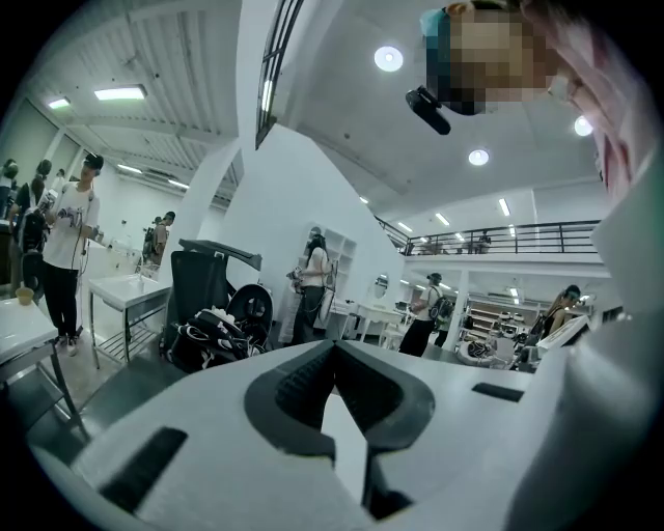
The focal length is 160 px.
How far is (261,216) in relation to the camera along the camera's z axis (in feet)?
7.62

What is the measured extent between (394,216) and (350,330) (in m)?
6.22

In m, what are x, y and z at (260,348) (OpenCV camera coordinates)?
(-0.428, 0.520, 0.838)

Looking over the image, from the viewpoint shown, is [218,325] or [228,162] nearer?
[218,325]

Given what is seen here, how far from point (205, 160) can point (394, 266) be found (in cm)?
384.0

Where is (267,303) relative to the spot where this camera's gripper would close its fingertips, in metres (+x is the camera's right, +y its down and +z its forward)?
(-0.424, 0.204, 0.849)

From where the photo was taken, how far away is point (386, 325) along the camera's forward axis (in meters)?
3.03

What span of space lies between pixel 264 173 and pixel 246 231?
1.05 meters

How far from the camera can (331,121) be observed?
402.9cm

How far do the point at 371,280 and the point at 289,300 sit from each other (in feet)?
5.90

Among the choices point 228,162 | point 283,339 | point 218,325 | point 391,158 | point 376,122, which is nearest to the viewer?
point 218,325

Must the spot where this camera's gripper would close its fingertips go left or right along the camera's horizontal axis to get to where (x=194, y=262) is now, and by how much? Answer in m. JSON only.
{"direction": "left", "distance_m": 0.837}

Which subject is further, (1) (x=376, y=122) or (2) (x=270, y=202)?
(1) (x=376, y=122)

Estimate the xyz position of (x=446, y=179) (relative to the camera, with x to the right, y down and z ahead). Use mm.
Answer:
(4108, -2998, 4414)

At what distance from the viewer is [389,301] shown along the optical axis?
3461 mm

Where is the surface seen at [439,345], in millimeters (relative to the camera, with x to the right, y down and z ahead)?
(3059, 2322, 3600)

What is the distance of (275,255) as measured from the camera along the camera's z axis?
2.39 meters

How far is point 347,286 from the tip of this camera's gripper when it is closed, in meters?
2.83

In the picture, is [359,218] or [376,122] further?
[376,122]

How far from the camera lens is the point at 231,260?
1.06 metres

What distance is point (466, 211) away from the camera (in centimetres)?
481.6

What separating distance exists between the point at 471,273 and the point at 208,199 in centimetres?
583.3

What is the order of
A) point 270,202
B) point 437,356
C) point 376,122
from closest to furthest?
point 270,202 → point 437,356 → point 376,122

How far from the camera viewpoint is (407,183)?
211.59 inches

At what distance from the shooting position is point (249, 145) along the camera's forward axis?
180.6 centimetres

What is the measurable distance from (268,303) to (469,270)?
196.36 inches

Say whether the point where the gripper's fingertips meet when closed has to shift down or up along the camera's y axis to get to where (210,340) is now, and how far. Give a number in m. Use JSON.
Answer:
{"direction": "down", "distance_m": 0.262}
